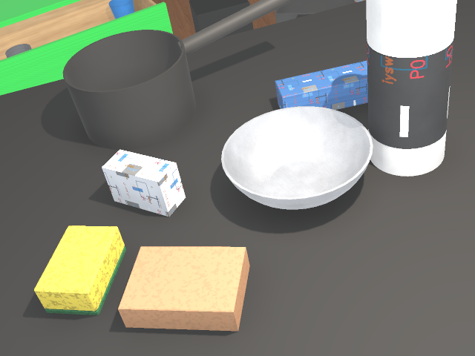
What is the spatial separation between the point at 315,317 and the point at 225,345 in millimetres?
89

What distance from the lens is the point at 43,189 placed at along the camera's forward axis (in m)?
0.789

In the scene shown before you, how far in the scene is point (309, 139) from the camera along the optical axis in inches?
29.72

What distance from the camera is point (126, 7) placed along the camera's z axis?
5.850 feet

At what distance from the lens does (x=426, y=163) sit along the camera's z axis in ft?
2.266

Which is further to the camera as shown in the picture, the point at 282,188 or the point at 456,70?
the point at 456,70

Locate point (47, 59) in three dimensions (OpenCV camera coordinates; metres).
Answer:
(-0.484, -0.301, 1.540)

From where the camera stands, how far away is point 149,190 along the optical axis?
69.4 cm

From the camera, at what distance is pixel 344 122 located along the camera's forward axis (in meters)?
0.728

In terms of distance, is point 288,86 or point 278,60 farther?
point 278,60

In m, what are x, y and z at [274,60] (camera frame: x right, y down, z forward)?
(0.059, -0.186, 0.957)

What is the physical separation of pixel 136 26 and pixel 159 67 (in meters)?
0.739

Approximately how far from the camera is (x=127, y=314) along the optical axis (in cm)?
58.0

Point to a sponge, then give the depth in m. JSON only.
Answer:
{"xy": [81, 270], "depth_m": 0.612}

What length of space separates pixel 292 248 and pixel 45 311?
265mm

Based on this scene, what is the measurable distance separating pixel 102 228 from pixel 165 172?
9.4 centimetres

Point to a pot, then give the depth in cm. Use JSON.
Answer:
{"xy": [137, 64], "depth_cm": 92.7}

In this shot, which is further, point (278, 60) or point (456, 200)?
point (278, 60)

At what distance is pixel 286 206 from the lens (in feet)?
2.108
